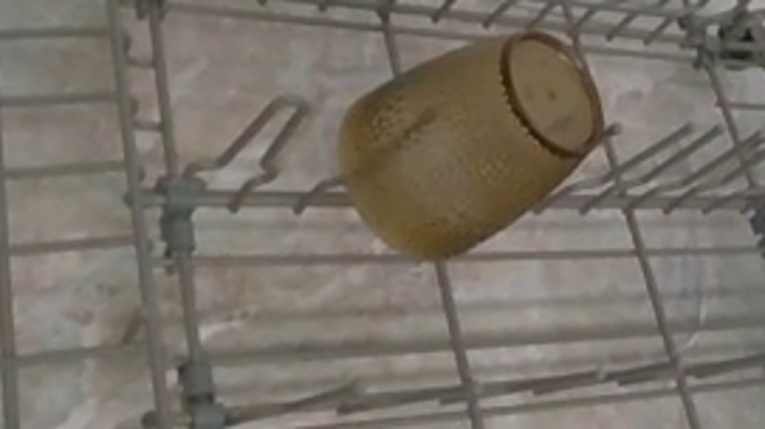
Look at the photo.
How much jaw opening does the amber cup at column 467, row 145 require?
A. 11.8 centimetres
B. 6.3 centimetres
B

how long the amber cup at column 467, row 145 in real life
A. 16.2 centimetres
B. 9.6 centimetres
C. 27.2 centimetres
B

